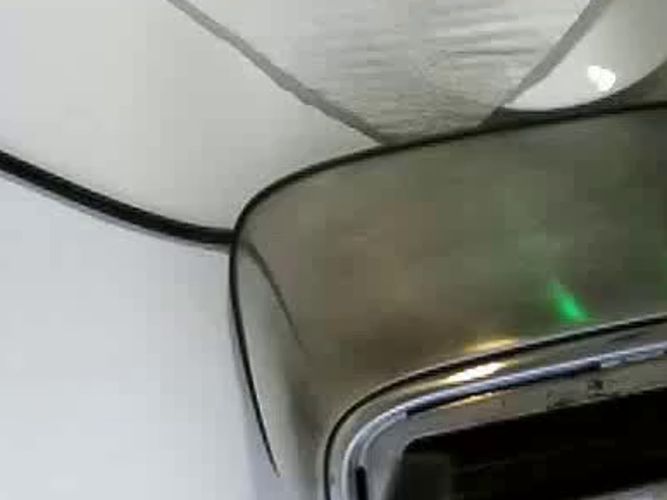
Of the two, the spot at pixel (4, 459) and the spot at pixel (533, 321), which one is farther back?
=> the spot at pixel (4, 459)
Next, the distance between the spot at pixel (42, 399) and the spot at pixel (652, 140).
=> about 29.3 cm
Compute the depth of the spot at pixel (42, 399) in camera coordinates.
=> about 59.2 cm
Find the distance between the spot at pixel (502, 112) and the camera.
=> about 54.3 cm
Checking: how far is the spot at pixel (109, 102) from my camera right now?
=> about 54.5 cm
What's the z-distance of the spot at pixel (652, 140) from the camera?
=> about 51.3 cm
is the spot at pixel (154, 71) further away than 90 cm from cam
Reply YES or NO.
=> NO
